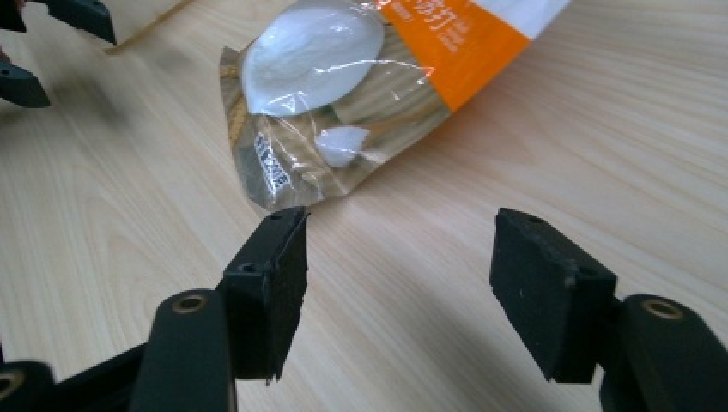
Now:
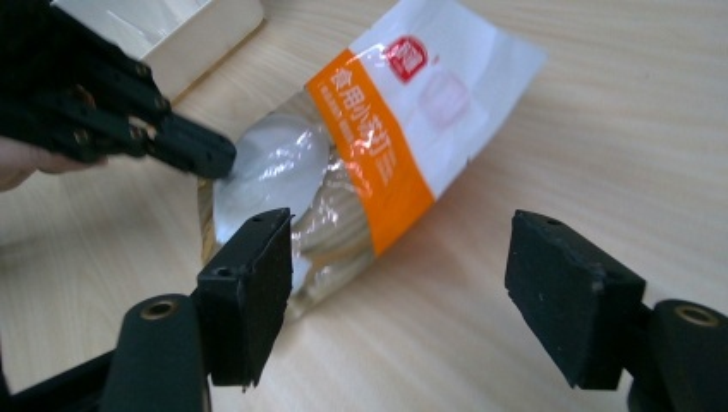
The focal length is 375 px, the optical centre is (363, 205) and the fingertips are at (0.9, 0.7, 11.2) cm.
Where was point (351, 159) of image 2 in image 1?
[409, 35]
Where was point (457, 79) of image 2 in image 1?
out of view
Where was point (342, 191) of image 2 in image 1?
[400, 64]
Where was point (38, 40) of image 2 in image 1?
out of view
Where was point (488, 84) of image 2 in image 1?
out of view
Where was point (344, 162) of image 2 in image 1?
[400, 38]
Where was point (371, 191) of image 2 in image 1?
[435, 61]
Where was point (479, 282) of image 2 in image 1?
[546, 158]
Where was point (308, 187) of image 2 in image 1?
[360, 64]
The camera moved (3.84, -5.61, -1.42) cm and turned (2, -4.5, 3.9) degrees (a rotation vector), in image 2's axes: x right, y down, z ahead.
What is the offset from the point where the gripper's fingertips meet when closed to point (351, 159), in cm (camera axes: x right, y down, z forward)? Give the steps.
Match in image 1: (409, 35)
Lens distortion: small
With the camera's turn undone = (409, 35) rotated by (-2, 4.5, -3.9) degrees = (427, 45)
Disparity in y = 45 - 159 = -114 px
Pixels from centre = 45 - 205 = -160 px
Depth = (focal length * move down - pixels from centre * move ahead) / disparity = (375 * (-5.61) - (-160) * (-1.42)) / (-114) = (-2103.75 - 227.2) / (-114) = -2330.95 / (-114) = 20.4 cm
Right of the camera = (x - centre x) * depth / focal length = (351 - 363) * 20.4 / 375 = -0.7 cm
Down from the camera = (y - centre y) * depth / focal length = (159 - 205) * 20.4 / 375 = -2.5 cm
From the fingertips = (right, down, depth) - fingertips = (-0.7, -2.5, 20.4) - (0.9, 0.7, 11.2) = (-1.6, -3.2, 9.2) cm
Between the fingers? no
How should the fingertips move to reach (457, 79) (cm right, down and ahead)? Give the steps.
Match in image 1: out of view, so can't triangulate
Estimated depth: about 18.2 cm
Right of the camera = (x - centre x) * depth / focal length = (457 - 363) * 18.2 / 375 = 4.6 cm
Down from the camera = (y - centre y) * depth / focal length = (79 - 205) * 18.2 / 375 = -6.1 cm
From the fingertips = (right, down, depth) - fingertips = (4.6, -6.1, 18.2) - (0.9, 0.7, 11.2) = (3.7, -6.8, 7.0) cm
Between the fingers? no
